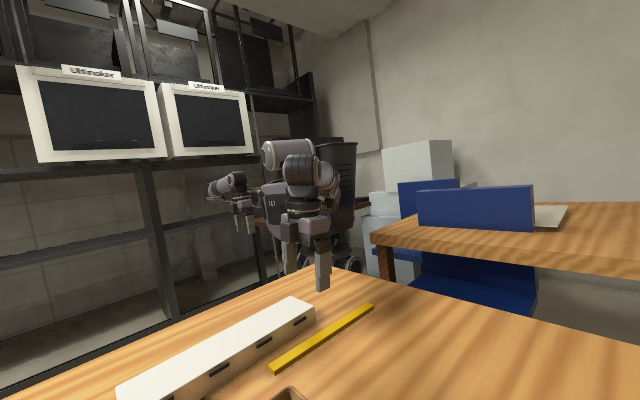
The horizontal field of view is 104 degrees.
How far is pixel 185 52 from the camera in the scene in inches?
100.60

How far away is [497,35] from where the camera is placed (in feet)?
6.78

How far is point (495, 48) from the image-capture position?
2.09 m

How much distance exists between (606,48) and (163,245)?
3.44 meters

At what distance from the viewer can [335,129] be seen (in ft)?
11.32

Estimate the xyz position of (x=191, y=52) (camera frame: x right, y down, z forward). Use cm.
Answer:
(-132.3, -151.8, 259.3)

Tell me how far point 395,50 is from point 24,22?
9.644ft

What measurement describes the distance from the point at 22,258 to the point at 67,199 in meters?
1.04

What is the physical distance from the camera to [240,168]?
3.61m

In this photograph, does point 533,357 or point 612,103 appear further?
point 612,103

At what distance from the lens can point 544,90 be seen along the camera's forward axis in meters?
1.91

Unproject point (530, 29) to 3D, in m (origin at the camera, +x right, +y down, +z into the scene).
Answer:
(1.601, -1.297, 1.916)

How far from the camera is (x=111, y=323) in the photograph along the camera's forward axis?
7.659ft

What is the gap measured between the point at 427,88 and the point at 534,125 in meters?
0.98

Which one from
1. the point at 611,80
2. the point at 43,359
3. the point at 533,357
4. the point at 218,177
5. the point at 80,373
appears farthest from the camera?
the point at 218,177

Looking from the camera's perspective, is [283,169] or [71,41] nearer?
[283,169]

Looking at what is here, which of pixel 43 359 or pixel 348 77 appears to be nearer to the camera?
pixel 43 359

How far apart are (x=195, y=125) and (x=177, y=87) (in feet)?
1.03

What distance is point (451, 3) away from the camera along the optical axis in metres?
2.27

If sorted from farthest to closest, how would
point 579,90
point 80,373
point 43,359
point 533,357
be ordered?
point 43,359, point 579,90, point 80,373, point 533,357

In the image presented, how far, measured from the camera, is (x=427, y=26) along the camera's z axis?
244.9 cm

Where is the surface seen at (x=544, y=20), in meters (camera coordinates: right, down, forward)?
(1.652, -1.321, 1.853)

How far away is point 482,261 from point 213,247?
310.8 centimetres
